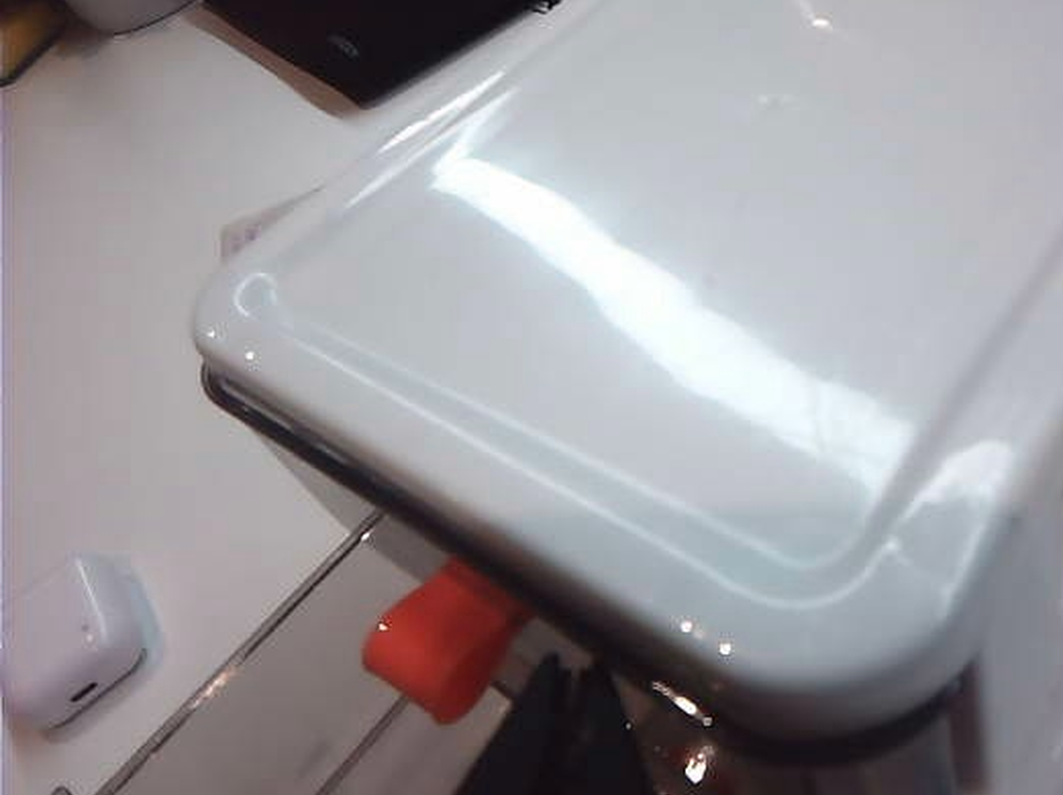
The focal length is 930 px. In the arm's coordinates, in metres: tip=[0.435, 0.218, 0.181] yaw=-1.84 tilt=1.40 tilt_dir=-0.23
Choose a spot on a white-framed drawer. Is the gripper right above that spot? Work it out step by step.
White-framed drawer: at (817, 257)
Spot straight below the gripper: (577, 696)
Error right in the image ≈ 0.032 m
Error up in the image ≈ 0.050 m
Image right, in the arm's axes = (cos(yaw), sin(yaw)) = (cos(-1.84), sin(-1.84)) = (-0.266, -0.964)
Image up, in the arm's axes = (-sin(yaw), cos(yaw)) = (0.964, -0.266)
Move = error right · image right + error up · image up = 0.032 · (-0.266, -0.964) + 0.050 · (0.964, -0.266) = (0.040, -0.044) m
Target = tip + move = (0.435, 0.218) + (0.040, -0.044) = (0.475, 0.174) m
Length of the move = √(0.040² + (-0.044)²) = 0.059 m
Lined up (within 0.02 m)? 0.059 ≥ 0.02, so no
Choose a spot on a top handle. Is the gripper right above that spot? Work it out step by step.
Top handle: at (439, 632)
Spot straight below the gripper: (577, 696)
Error right in the image ≈ -0.023 m
Error up in the image ≈ 0.017 m
Image right, in the arm's axes = (cos(yaw), sin(yaw)) = (cos(-1.84), sin(-1.84)) = (-0.266, -0.964)
Image up, in the arm's axes = (-sin(yaw), cos(yaw)) = (0.964, -0.266)
Move = error right · image right + error up · image up = -0.023 · (-0.266, -0.964) + 0.017 · (0.964, -0.266) = (0.023, 0.018) m
Target = tip + move = (0.435, 0.218) + (0.023, 0.018) = (0.458, 0.236) m
Length of the move = √(0.023² + 0.018²) = 0.029 m
Lined up (within 0.02 m)? 0.029 ≥ 0.02, so no
